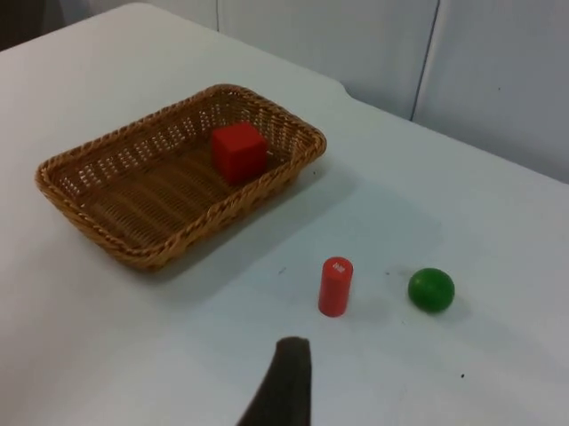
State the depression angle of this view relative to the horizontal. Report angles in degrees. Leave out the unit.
42

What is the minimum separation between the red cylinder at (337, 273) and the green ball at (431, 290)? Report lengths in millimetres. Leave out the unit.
63

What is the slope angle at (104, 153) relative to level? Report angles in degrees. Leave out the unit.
77

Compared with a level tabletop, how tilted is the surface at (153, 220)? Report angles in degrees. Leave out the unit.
1

